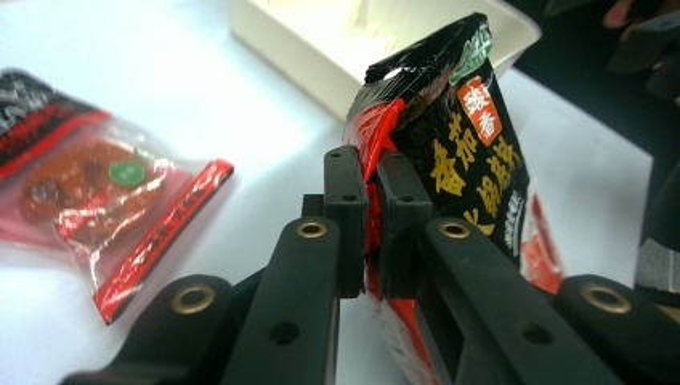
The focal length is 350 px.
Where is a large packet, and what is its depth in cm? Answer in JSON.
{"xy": [103, 198], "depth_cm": 17.4}
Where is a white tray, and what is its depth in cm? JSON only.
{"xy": [321, 56], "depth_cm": 25.0}
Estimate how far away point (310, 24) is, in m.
0.321
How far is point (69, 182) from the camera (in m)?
0.175
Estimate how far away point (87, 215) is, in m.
0.167
